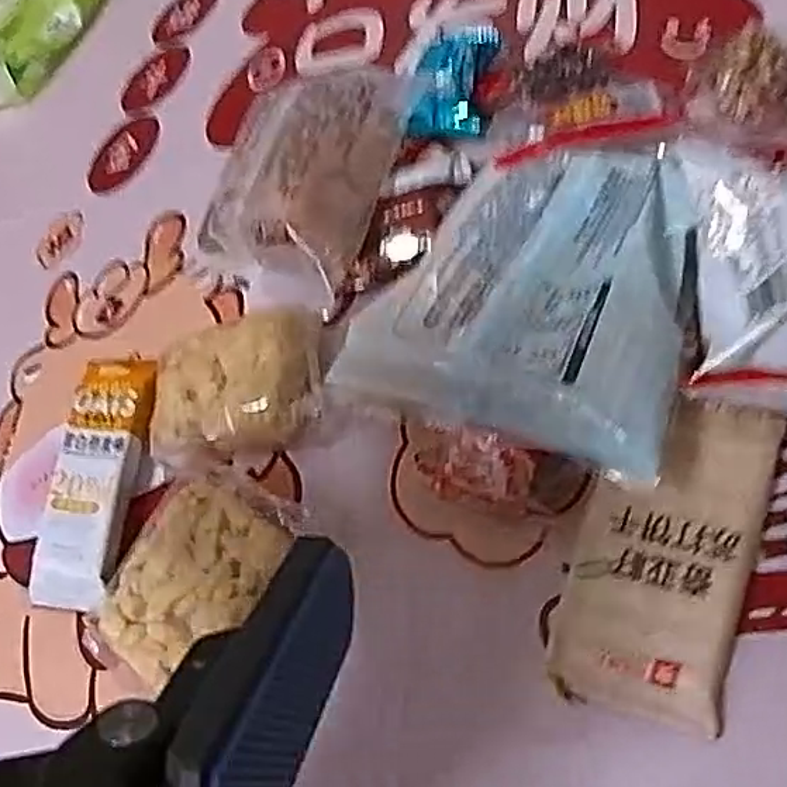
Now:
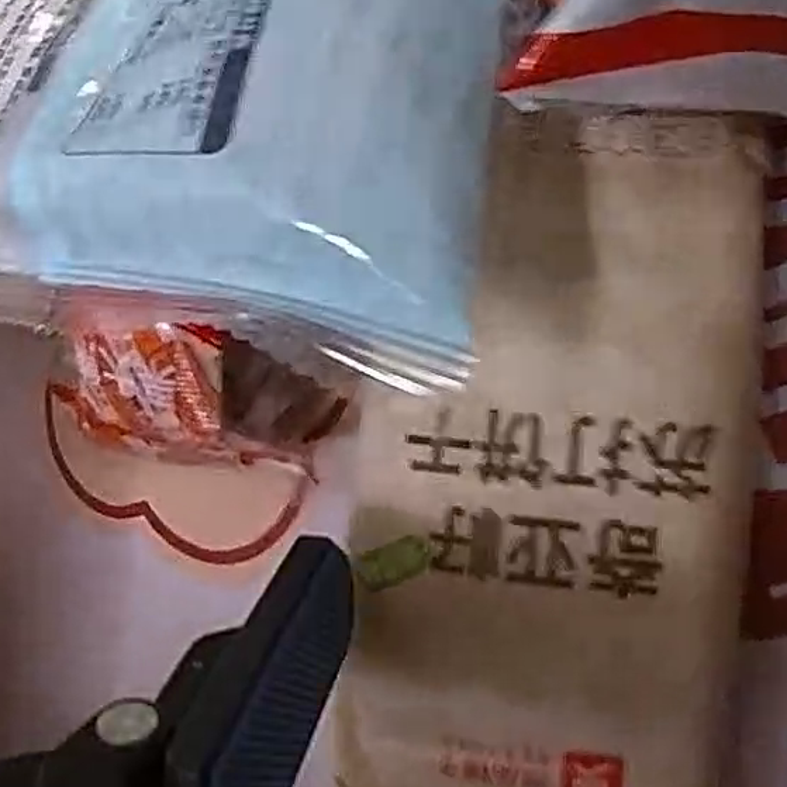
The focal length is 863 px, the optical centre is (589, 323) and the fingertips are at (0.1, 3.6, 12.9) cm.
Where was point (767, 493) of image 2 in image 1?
[756, 571]
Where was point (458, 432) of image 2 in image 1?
[634, 518]
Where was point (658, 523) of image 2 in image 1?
[712, 568]
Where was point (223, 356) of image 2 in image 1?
[536, 465]
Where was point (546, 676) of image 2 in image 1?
[653, 626]
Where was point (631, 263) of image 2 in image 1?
[715, 460]
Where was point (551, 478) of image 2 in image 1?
[671, 543]
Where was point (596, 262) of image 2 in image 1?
[699, 456]
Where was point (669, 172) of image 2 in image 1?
[739, 425]
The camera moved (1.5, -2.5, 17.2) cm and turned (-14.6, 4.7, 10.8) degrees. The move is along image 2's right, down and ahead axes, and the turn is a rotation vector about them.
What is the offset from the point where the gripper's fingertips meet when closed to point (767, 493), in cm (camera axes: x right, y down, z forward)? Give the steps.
In image 1: (756, 571)
Lens distortion: too large to triangulate
Depth by eye ≈ 12.7 cm
Right of the camera = (x - centre x) × depth / focal length = (767 - 589) × 12.7 / 863 = 2.6 cm
Down from the camera = (y - centre y) × depth / focal length = (493 - 323) × 12.7 / 863 = 2.5 cm
From the fingertips = (right, down, depth) - fingertips = (2.6, 2.5, 12.7) - (0.1, 3.6, 12.9) = (2.5, -1.1, -0.2) cm
Between the fingers? maybe
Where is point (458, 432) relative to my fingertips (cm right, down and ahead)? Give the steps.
In image 1: (634, 518)
Lens distortion: small
With the camera's turn undone = (634, 518) rotated by (14.6, -4.7, -10.8) degrees = (577, 291)
Disparity in y = 291 - 432 = -141 px
Pixels from centre = 291 - 323 = -32 px
Depth = (focal length × move down - pixels from centre × move ahead) / disparity = (863 × (-2.5) - (-32) × 17.2) / (-141) = (-2157.5 - (-550.4)) / (-141) = -1607.1 / (-141) = 11.4 cm
Right of the camera = (x - centre x) × depth / focal length = (458 - 589) × 11.4 / 863 = -1.7 cm
Down from the camera = (y - centre y) × depth / focal length = (432 - 323) × 11.4 / 863 = 1.4 cm
From the fingertips = (right, down, depth) - fingertips = (-1.7, 1.4, 11.4) - (0.1, 3.6, 12.9) = (-1.8, -2.2, -1.5) cm
Between the fingers? no
